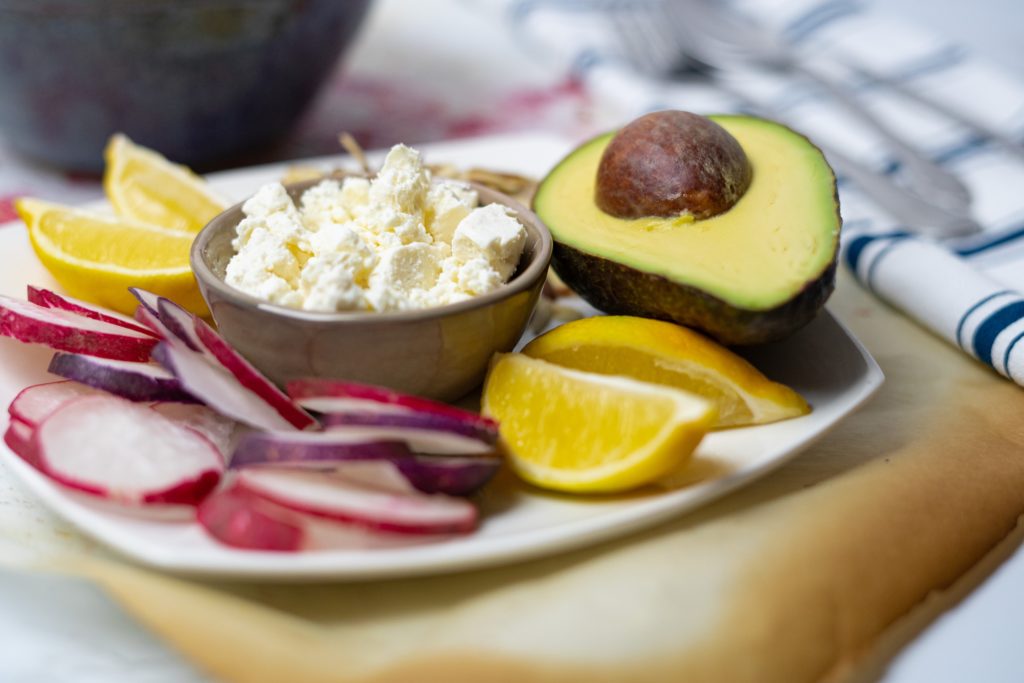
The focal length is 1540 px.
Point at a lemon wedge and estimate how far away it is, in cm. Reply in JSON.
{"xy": [671, 365], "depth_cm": 40.2}
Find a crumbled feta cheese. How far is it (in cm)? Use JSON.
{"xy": [374, 242], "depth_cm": 41.5}
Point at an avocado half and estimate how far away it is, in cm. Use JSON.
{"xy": [712, 253], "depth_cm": 40.9}
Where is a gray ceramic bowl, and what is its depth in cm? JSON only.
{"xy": [376, 338], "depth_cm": 39.1}
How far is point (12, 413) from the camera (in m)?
0.399
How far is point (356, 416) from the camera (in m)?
0.373
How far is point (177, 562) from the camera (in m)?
0.349
